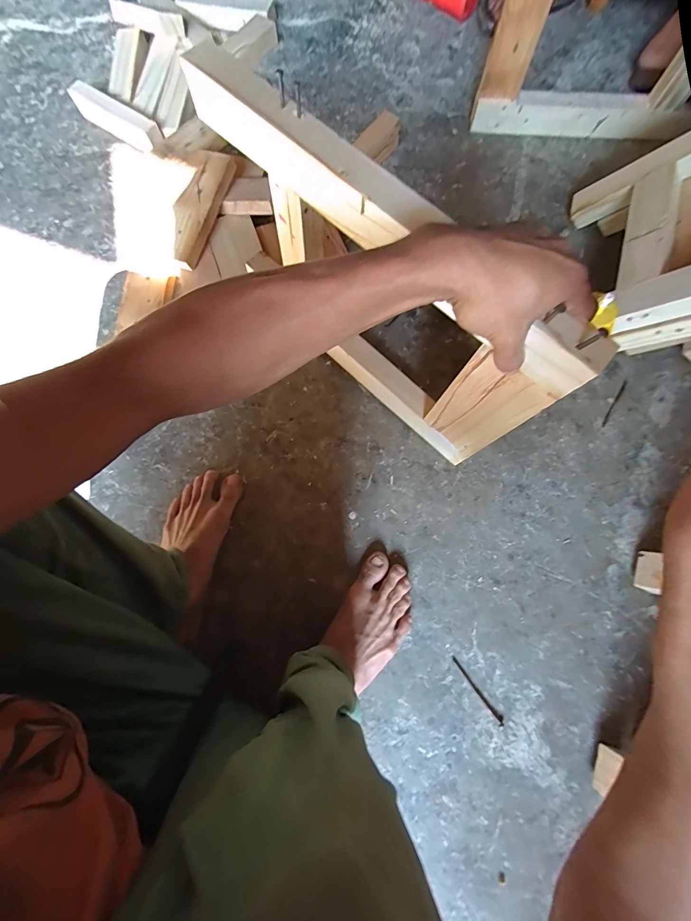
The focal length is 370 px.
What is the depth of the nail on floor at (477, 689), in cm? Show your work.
Endpoints: (452, 656), (504, 725)
Real span ≈ 11.2 cm
Apparent span = √((504 - 452)² + (725 - 656)²) = 86 px
Distance from the camera = focal length · real span / apparent span = 370 · 11.2 / 86 = 48.2 cm
